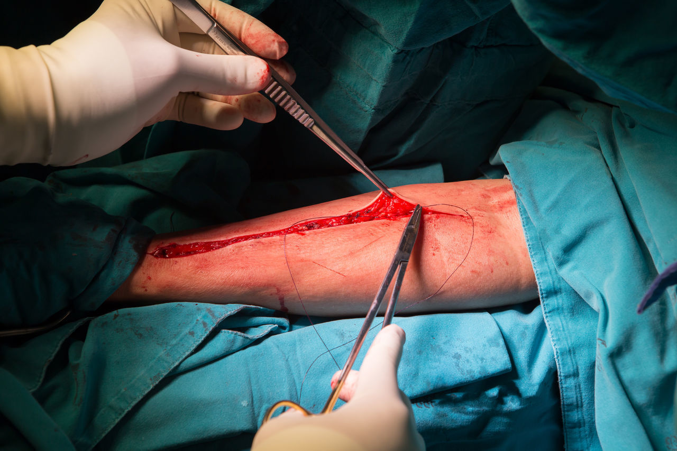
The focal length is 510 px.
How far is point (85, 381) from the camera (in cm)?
26.6
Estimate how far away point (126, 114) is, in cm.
27.2
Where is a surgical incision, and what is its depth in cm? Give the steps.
Pixel: (353, 217)
Edge pixels: (150, 254), (449, 213)
Apparent span = √((449 − 150)² + (254 − 213)²) = 302 px
True span ≈ 19.5 cm
Distance = focal length × true span ÷ apparent span = 510 × 19.5 ÷ 302 = 32.9 cm
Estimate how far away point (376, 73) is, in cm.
33.4
